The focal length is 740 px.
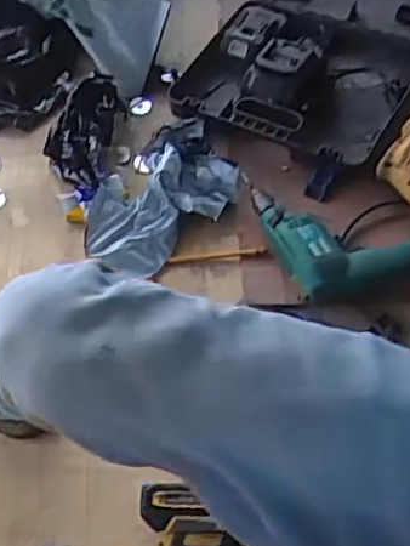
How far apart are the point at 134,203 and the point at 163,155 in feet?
0.296

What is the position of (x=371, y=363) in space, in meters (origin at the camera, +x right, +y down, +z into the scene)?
(0.105, 0.057, 0.478)

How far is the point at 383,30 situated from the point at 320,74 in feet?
0.488

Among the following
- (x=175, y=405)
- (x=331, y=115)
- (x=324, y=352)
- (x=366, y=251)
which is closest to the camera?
(x=175, y=405)

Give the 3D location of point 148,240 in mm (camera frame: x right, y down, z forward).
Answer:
(-75, -43, 978)

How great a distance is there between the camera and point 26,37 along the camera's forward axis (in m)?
1.194

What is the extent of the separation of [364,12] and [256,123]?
0.312 metres

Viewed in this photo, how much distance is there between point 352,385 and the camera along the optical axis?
17.98 inches

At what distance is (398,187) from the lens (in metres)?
0.972

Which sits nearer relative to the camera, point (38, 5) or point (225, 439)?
point (225, 439)

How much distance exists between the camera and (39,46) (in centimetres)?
119.1

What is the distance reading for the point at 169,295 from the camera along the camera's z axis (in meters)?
0.463

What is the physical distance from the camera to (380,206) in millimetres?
994

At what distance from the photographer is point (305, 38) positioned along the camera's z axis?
1.137m

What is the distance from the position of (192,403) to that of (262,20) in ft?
2.924

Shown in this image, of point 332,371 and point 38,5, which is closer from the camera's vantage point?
point 332,371

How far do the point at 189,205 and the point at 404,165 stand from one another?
0.936 feet

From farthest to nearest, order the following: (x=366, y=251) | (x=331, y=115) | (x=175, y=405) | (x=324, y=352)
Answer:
1. (x=331, y=115)
2. (x=366, y=251)
3. (x=324, y=352)
4. (x=175, y=405)

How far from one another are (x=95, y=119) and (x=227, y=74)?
0.217 metres

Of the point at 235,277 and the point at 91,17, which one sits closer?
the point at 235,277

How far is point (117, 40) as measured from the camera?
3.676ft

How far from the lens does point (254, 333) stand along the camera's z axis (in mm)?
469

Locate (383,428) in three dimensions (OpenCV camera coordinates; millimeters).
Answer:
(107, 94, 457)
